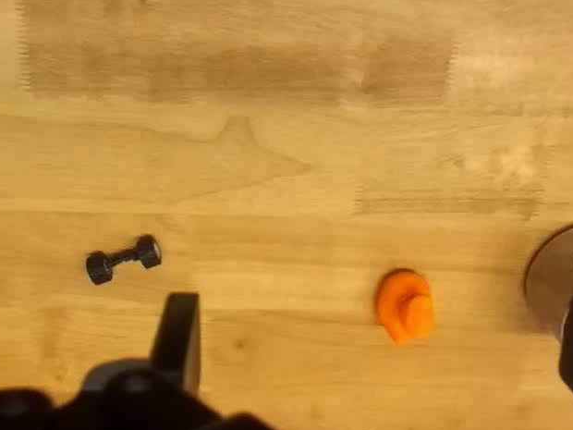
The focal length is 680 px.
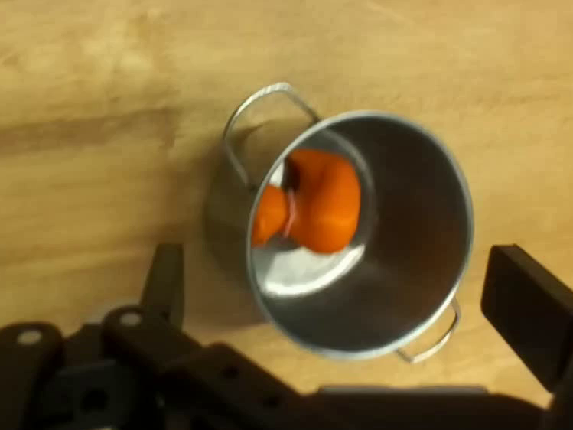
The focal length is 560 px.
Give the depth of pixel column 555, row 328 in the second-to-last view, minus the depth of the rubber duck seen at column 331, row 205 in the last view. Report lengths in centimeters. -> 23.9 centimetres
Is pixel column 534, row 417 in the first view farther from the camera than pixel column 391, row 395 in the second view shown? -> yes
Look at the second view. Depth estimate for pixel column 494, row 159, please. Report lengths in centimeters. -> ~32.0 centimetres
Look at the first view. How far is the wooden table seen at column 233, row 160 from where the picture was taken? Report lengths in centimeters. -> ~46.0 centimetres
